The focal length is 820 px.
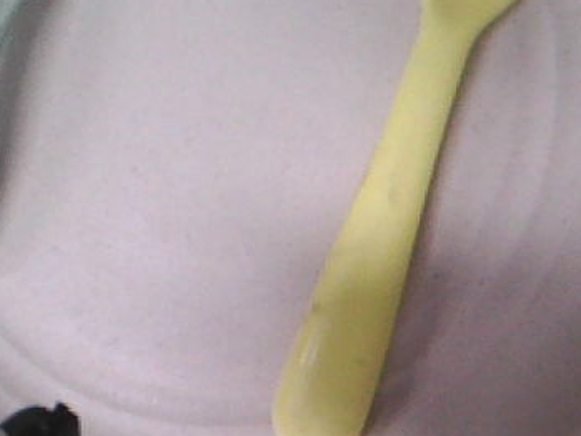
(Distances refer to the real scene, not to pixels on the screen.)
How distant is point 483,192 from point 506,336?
0.035 m

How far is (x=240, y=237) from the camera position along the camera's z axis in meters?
0.207

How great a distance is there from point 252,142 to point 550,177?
73mm

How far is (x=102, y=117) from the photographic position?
213 millimetres

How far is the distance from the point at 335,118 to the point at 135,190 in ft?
0.178

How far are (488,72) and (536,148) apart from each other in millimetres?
22

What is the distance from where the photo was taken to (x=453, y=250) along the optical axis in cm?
19.9

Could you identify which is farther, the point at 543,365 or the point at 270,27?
the point at 270,27

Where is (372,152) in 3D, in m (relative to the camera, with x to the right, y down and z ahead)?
(0.020, -0.016, 0.202)

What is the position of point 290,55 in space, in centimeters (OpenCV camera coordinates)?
(0.0, -4.0, 20.5)

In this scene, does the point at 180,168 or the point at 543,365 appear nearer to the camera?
the point at 543,365

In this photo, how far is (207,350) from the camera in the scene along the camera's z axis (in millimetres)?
209

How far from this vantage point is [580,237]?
0.616 ft

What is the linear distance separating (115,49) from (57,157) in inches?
1.25

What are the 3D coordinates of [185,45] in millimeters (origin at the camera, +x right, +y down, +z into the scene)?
(-26, -43, 209)

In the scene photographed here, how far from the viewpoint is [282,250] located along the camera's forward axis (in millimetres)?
205

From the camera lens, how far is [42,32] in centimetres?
21.7

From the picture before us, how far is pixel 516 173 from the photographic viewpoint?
0.196 meters

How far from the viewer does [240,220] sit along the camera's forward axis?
8.15 inches

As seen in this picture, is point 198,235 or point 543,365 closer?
point 543,365

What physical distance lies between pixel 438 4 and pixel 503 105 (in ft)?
0.095
